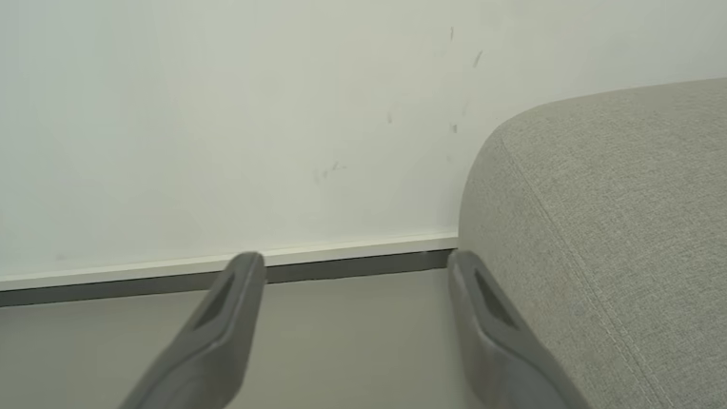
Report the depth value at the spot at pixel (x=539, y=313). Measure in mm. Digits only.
321

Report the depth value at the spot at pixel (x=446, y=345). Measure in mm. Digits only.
647

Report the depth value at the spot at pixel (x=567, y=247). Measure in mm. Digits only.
321

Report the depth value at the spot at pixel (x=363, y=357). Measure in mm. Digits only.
657

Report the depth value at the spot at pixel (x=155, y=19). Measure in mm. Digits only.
602

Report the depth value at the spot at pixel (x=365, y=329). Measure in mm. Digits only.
701

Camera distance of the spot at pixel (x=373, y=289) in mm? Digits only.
772

